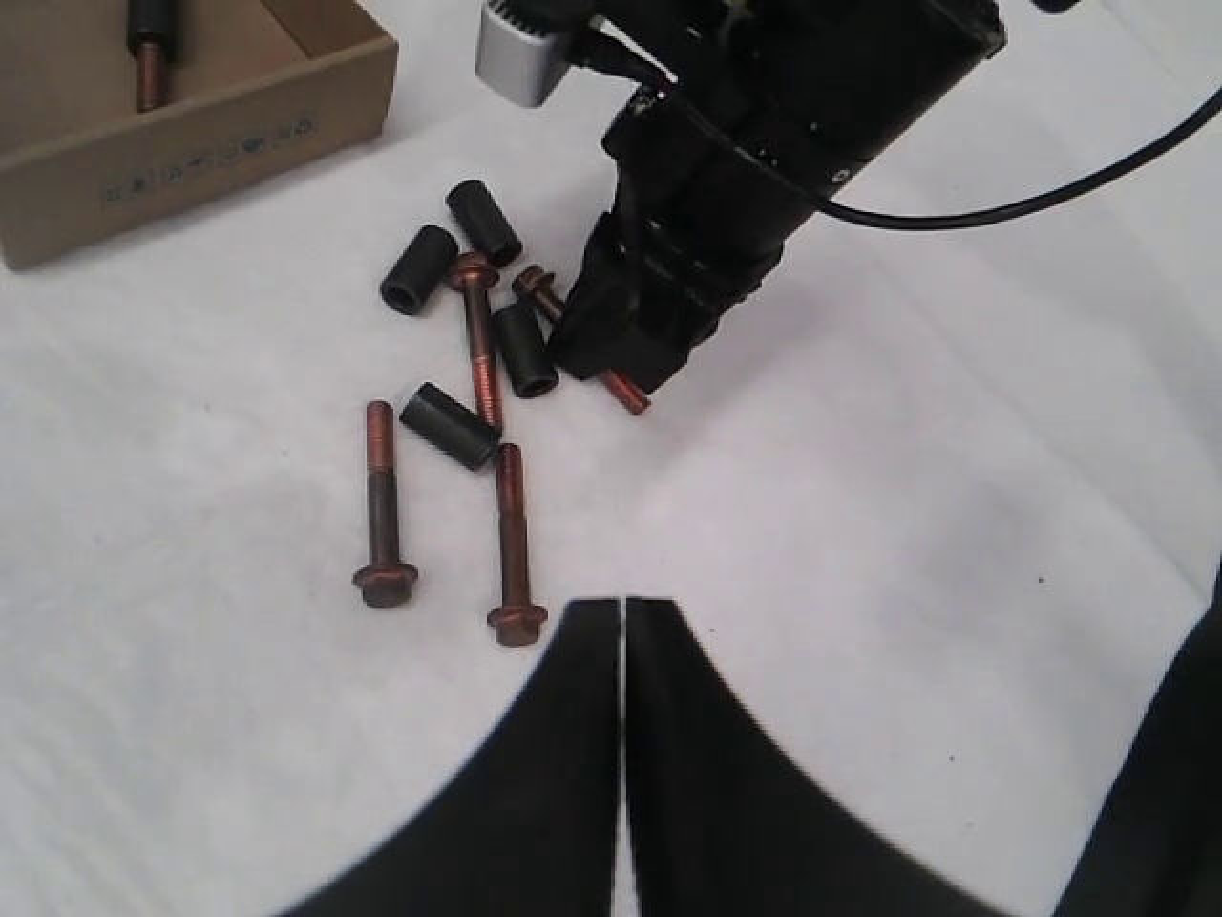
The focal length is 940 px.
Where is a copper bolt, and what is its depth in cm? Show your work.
Position in the image: (520, 619)
Opposite edges: (517, 446), (517, 646)
Apparent size = 646 - 446 = 200 px
True size: about 7.0 cm
Depth = focal length * true size / apparent size = 940 * 7.0 / 200 = 32.9 cm
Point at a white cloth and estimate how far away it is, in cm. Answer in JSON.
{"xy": [923, 497], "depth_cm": 40.2}
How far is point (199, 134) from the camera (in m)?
0.310
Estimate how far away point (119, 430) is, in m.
0.295
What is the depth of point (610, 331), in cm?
32.9
